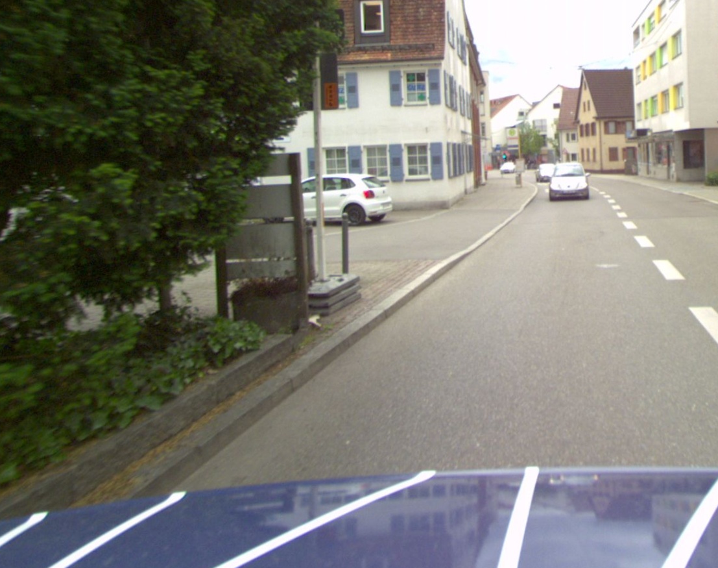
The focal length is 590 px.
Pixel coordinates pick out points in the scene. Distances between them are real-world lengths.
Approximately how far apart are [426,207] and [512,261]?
11.7m

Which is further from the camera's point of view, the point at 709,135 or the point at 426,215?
the point at 709,135

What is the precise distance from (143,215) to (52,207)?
455 mm

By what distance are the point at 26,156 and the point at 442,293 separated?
6.05 m

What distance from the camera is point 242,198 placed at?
387cm

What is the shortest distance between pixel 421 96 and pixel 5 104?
19928mm

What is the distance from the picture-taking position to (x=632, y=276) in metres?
8.26

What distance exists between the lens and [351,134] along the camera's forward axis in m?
22.0

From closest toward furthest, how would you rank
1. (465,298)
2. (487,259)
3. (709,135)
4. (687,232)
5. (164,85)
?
1. (164,85)
2. (465,298)
3. (487,259)
4. (687,232)
5. (709,135)

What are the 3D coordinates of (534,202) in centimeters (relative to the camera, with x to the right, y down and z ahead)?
(746, -327, 2408)

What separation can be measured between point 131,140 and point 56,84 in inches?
14.7

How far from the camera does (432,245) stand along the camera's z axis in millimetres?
13007

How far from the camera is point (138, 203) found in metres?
3.56

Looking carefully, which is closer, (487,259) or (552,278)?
(552,278)

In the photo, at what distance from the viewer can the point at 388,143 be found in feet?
71.0

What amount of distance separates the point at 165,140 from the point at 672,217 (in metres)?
15.8

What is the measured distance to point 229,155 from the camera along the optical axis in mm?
3949

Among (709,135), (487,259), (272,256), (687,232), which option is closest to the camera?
(272,256)

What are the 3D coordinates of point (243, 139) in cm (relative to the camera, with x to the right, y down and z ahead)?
(-66, -90, 389)

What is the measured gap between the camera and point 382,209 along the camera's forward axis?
679 inches

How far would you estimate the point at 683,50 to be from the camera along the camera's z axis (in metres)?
27.6

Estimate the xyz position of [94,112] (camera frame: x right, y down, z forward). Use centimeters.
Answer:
(-110, -77, 294)

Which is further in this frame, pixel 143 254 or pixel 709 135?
pixel 709 135
